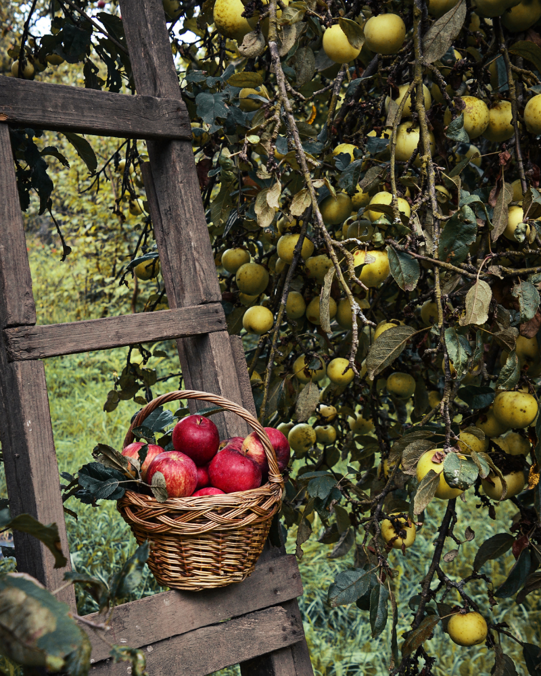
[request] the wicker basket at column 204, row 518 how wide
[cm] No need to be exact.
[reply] 28cm
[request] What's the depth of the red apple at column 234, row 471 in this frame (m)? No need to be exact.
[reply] 1.36m
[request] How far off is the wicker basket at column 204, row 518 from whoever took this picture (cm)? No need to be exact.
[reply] 128cm
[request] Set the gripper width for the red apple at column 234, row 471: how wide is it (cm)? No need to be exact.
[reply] 8cm
